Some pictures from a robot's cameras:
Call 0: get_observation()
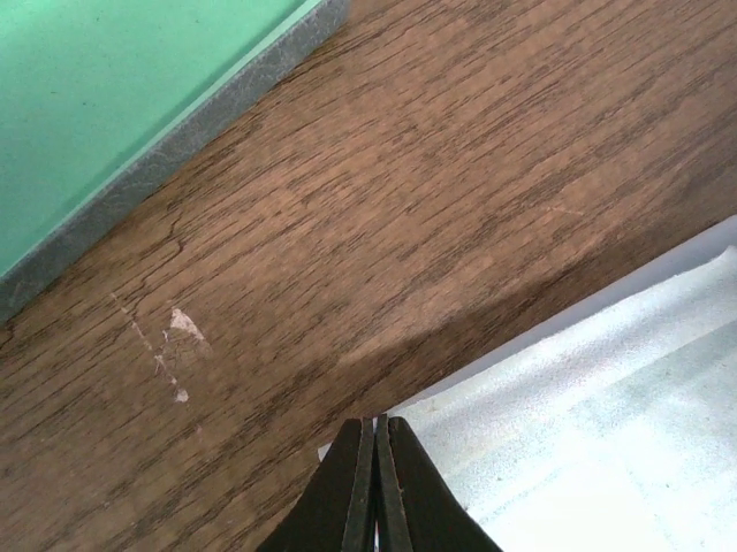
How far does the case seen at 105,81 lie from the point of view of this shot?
~11.7cm.
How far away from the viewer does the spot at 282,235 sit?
~12.0cm.
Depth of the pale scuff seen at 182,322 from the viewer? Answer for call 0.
~11.4cm.
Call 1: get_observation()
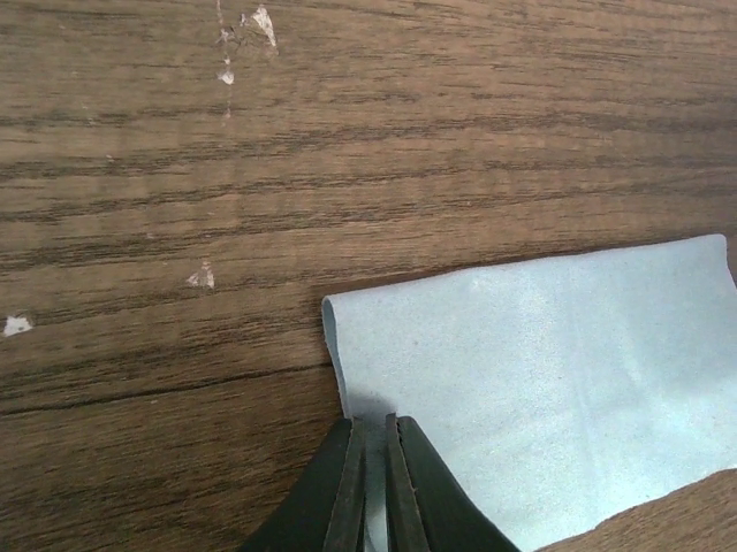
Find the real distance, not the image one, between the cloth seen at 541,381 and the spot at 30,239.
~11.8cm.
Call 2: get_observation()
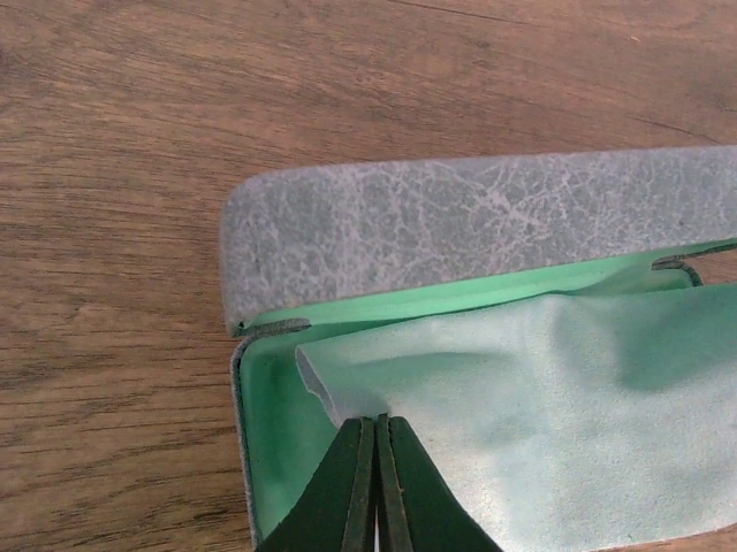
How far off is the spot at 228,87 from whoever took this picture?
~14.6cm.
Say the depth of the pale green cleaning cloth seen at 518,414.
~11.9cm.
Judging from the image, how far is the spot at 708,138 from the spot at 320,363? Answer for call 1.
~15.8cm.
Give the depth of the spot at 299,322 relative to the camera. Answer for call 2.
~11.3cm.
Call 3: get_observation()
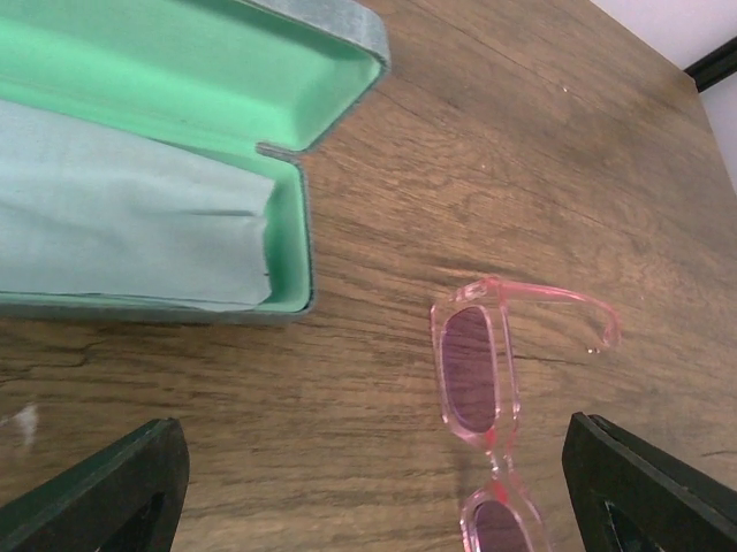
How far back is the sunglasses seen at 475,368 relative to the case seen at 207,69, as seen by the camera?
~6.8cm.
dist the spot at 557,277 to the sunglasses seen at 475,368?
~10.0cm.
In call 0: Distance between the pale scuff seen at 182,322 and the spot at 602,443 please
~11.6cm.
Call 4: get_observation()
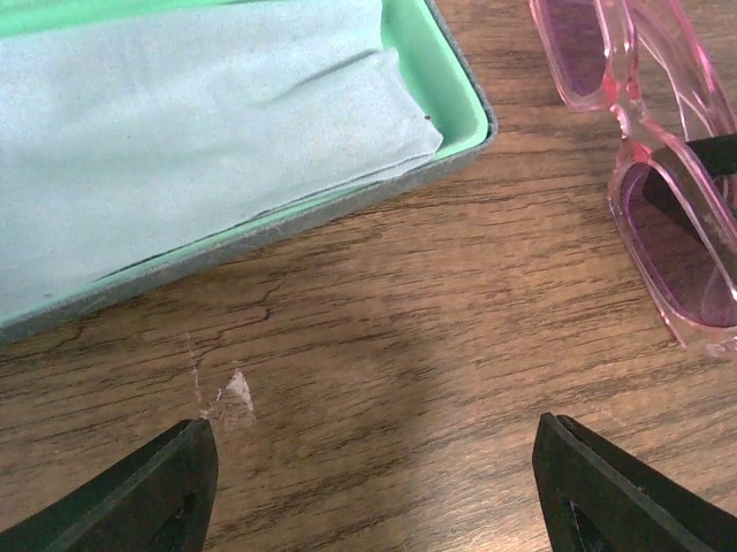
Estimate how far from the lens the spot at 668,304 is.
~14.6cm.
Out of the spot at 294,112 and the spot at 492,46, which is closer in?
The spot at 294,112.
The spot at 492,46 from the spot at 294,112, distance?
~7.7cm.
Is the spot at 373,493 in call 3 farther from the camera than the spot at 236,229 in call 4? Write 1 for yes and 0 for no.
1
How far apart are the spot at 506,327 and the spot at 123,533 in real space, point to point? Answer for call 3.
~14.0cm.
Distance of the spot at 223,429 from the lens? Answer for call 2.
~12.1cm.
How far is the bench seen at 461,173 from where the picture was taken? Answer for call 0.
~12.7cm.
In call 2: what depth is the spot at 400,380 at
~11.0cm.
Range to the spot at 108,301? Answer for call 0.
~11.3cm.
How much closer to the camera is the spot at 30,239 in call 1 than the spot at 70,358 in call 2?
2.9cm.
